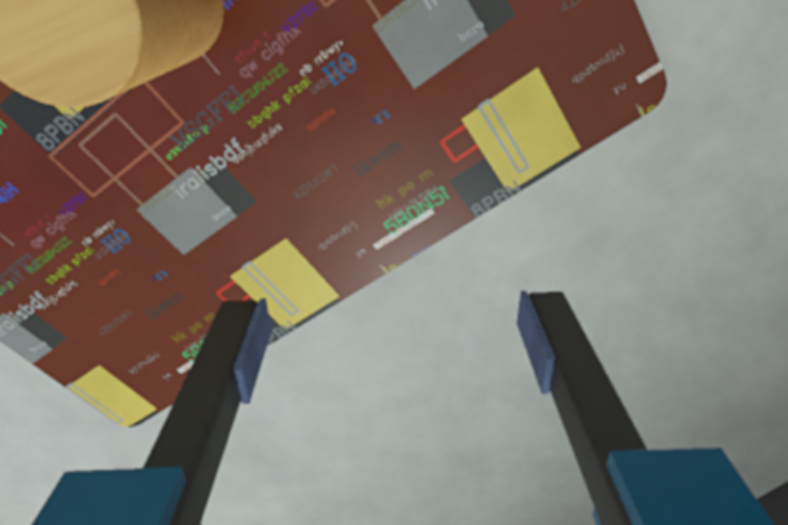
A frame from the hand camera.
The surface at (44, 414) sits 34.0 cm from the gripper's fingertips.
